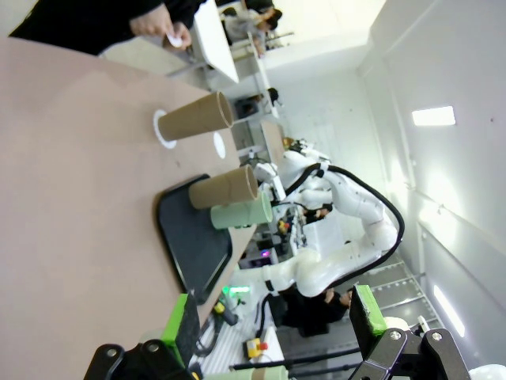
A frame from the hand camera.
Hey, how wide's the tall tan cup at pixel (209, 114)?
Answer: 2.8 inches
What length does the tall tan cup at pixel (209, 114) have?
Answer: 6.7 inches
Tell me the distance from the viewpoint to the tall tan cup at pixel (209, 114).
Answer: 23.2 inches
